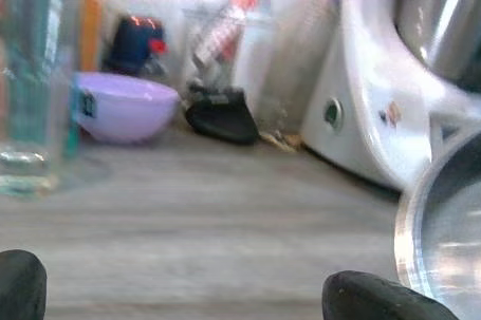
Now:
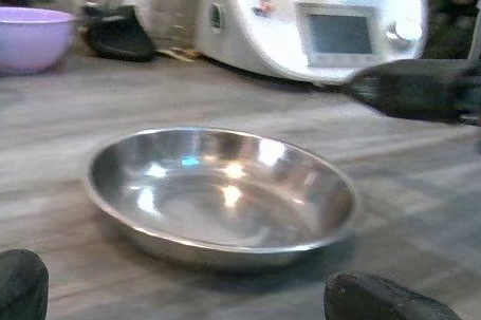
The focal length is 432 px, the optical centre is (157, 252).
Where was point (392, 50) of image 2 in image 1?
out of view
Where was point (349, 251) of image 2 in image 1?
out of view
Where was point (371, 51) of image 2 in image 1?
out of view
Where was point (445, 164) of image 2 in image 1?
out of view
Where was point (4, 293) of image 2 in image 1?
on the gripper
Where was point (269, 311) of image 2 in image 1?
out of view
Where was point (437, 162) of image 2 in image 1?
out of view
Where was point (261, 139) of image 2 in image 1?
hidden
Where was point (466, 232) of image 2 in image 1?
out of view
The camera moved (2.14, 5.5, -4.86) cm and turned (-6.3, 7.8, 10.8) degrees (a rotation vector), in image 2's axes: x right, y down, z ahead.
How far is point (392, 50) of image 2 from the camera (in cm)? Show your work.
Same point in image 1: out of view, so can't triangulate
Estimated depth ≈ 54.8 cm
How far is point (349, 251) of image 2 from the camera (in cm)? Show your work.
Same point in image 1: out of view, so can't triangulate
Estimated depth ≈ 23.6 cm
